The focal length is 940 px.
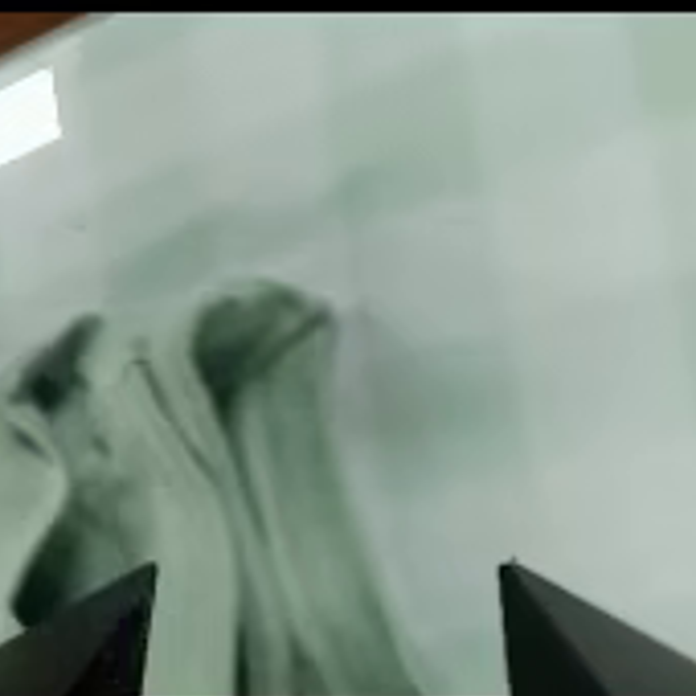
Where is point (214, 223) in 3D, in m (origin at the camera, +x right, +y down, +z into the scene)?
(-0.042, -0.039, 0.298)

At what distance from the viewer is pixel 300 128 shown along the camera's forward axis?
28.5 centimetres

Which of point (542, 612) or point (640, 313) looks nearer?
point (542, 612)

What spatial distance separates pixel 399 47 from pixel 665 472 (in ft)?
0.470

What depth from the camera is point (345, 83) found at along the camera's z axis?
0.287 m

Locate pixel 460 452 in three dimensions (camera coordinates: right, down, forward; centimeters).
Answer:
(3.1, 2.9, 25.7)

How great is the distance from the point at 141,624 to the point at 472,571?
0.106m

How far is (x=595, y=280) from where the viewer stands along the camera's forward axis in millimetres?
249

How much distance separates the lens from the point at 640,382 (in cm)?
23.8

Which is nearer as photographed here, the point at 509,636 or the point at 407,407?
the point at 509,636

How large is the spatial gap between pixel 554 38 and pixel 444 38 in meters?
0.032

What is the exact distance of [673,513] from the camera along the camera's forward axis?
0.764 feet

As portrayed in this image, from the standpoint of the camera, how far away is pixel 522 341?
251 millimetres

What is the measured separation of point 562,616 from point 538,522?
0.273 feet

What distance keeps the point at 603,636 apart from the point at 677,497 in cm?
9.0

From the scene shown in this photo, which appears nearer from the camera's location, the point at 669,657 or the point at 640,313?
the point at 669,657

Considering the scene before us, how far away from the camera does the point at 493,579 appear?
250 millimetres

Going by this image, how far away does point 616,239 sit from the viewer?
9.62 inches

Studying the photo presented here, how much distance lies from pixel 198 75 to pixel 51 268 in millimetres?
80

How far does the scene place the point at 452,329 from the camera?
10.33 inches

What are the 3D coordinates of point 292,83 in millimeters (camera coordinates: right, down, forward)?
(-17, -81, 294)
